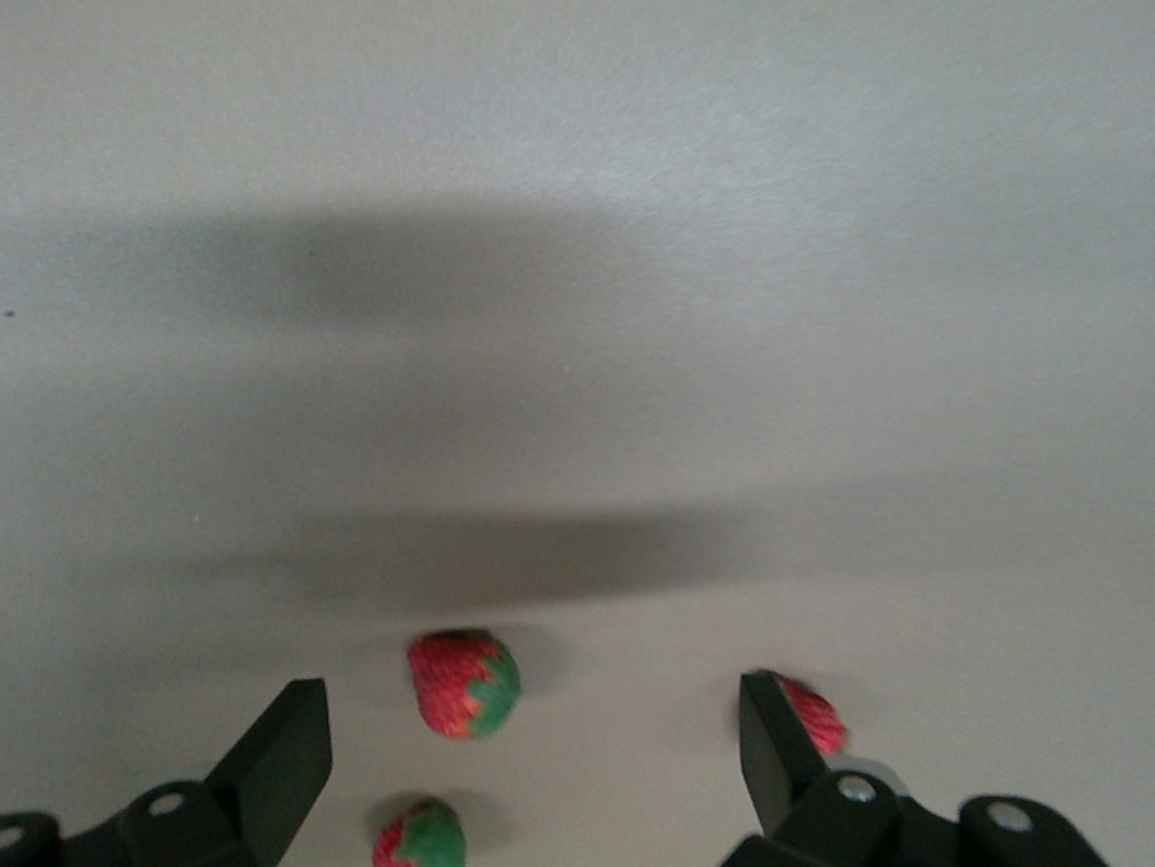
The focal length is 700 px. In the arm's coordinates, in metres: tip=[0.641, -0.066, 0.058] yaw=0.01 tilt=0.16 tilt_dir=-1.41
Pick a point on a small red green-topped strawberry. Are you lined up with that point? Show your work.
Small red green-topped strawberry: pixel (466, 681)
Going straight down, the gripper lands at: (541, 566)
Gap right in the image ≈ -0.024 m
Gap up in the image ≈ -0.032 m
Image right, in the arm's axes = (cos(yaw), sin(yaw)) = (cos(0.01), sin(0.01)) = (1.000, 0.010)
Image up, in the arm's axes = (-sin(yaw), cos(yaw)) = (-0.010, 1.000)
Move = gap right * image right + gap up * image up = -0.024 * (1.000, 0.010) + (-0.032) * (-0.010, 1.000) = (-0.024, -0.032) m
Goal = tip + move = (0.641, -0.066) + (-0.024, -0.032) = (0.617, -0.098) m
Distance to move = sqrt((-0.024)^2 + (-0.032)^2) = 0.040 m
Lined up (within 0.02 m)? 0.040 >= 0.02, so no
